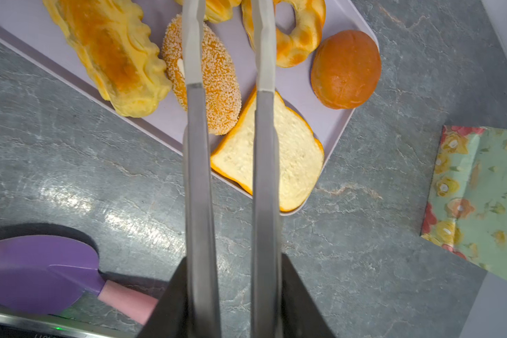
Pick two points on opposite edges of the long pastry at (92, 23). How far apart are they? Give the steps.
Actual span ≈ 6.2 cm
Opposite edges: (65, 36), (137, 4)
Apparent span = √((137 - 65)² + (36 - 4)²) = 79 px
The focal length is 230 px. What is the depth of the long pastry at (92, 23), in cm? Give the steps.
Depth = focal length × actual span / apparent span = 230 × 6.2 / 79 = 18.1 cm
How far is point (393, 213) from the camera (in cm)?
41.3
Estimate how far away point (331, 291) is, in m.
0.376
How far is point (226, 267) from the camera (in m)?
0.295
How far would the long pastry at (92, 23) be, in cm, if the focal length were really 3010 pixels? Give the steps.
Depth = focal length × actual span / apparent span = 3010 × 6.2 / 79 = 236.2 cm
